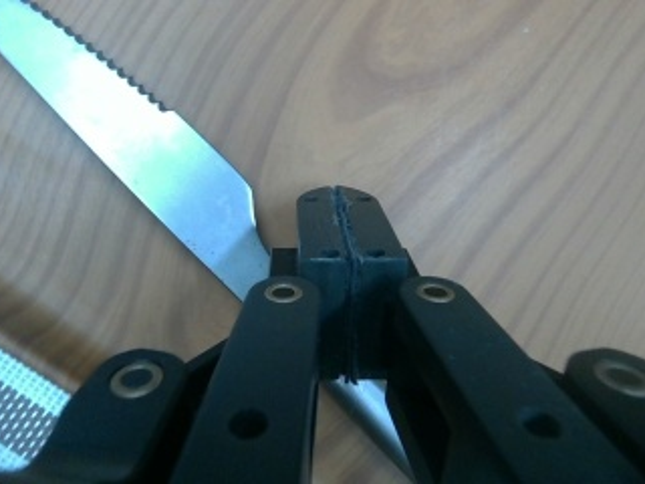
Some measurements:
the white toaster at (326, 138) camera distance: not visible
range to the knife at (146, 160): 0.10m
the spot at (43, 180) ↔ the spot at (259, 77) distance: 0.06m
